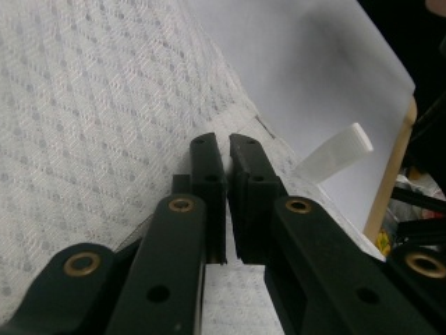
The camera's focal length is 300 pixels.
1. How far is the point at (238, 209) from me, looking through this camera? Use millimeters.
Close to 90 millimeters.
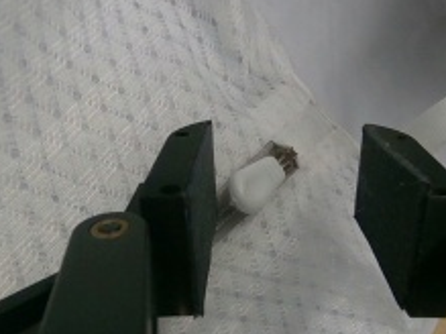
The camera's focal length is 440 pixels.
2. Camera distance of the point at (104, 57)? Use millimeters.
Approximately 118 millimeters.
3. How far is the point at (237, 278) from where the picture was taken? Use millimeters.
120 millimeters.
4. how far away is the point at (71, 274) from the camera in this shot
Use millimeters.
Approximately 68 millimeters.
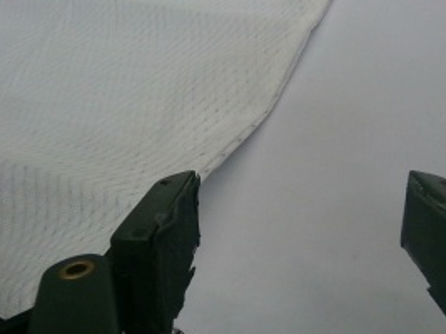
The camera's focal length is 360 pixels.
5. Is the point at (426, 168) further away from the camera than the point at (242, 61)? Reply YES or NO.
NO
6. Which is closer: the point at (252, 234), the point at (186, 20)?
It looks like the point at (252, 234) is nearer.
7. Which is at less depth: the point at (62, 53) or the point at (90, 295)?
The point at (90, 295) is closer to the camera.
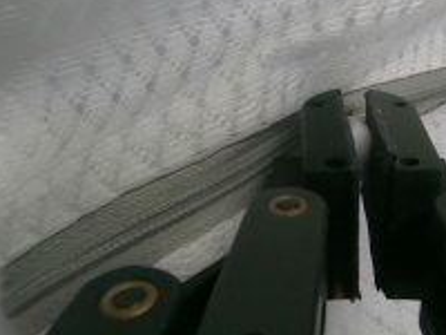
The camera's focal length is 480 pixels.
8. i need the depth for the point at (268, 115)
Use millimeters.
About 102 millimeters from the camera.
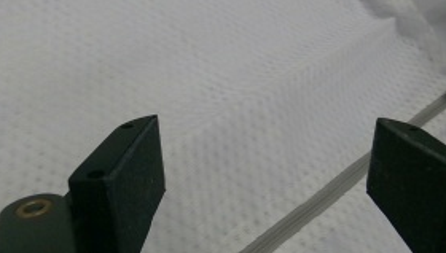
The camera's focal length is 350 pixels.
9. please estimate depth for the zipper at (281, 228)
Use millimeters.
Maybe 179 millimeters.
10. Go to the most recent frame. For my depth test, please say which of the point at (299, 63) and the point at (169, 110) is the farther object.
Probably the point at (299, 63).
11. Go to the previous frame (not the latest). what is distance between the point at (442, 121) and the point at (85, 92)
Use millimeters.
Just about 93 millimeters.
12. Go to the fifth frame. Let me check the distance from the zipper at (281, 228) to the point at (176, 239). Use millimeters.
55 millimeters
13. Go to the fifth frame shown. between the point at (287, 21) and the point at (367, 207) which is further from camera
Looks like the point at (287, 21).
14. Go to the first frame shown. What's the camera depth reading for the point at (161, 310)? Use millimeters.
Maybe 48 millimeters.
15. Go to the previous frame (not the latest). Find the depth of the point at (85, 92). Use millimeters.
About 92 millimeters from the camera.
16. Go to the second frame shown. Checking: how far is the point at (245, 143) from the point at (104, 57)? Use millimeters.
About 45 millimeters apart.
